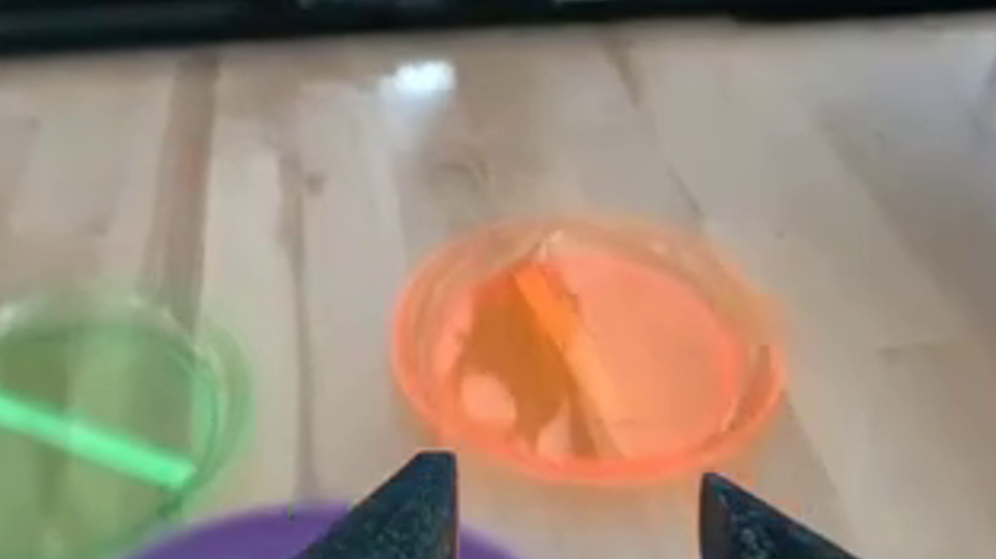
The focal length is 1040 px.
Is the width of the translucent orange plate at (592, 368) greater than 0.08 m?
Yep
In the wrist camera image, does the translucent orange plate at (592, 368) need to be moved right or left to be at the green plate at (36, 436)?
Left
